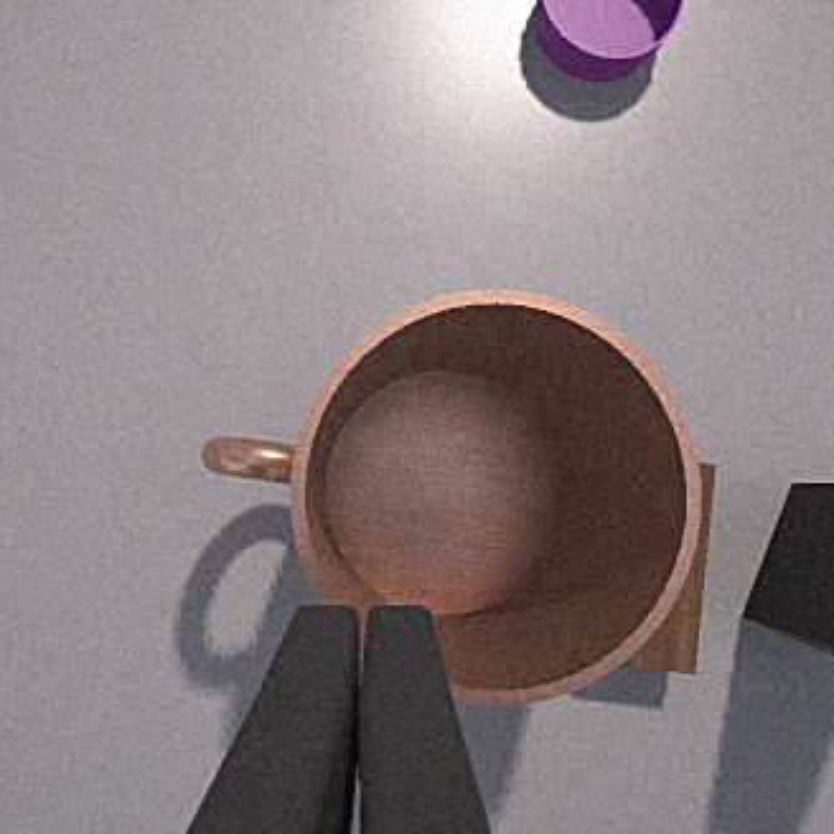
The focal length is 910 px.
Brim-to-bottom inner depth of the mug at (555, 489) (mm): 111 mm
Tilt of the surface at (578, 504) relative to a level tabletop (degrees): 88°
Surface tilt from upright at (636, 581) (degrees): 0°
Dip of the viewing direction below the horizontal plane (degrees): 84°
